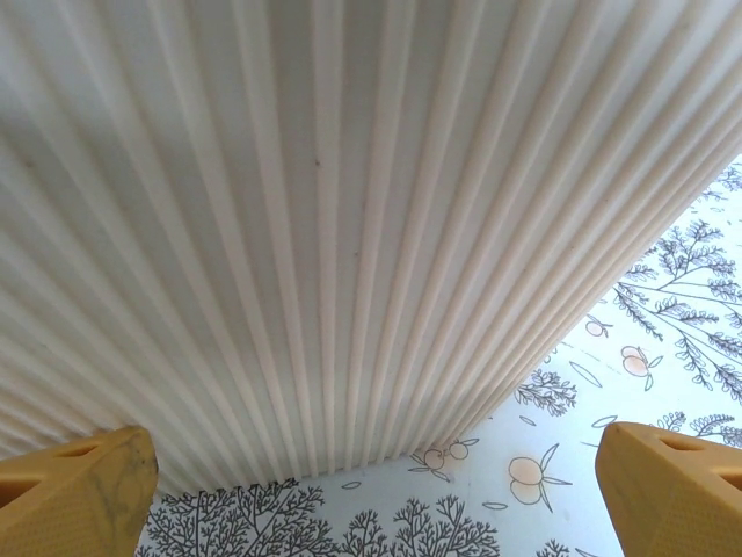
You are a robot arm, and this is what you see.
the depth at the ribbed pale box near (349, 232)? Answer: Roughly 6.4 cm
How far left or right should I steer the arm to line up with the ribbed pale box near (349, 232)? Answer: Left 0.4 cm
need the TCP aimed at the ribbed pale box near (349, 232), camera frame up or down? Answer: Up
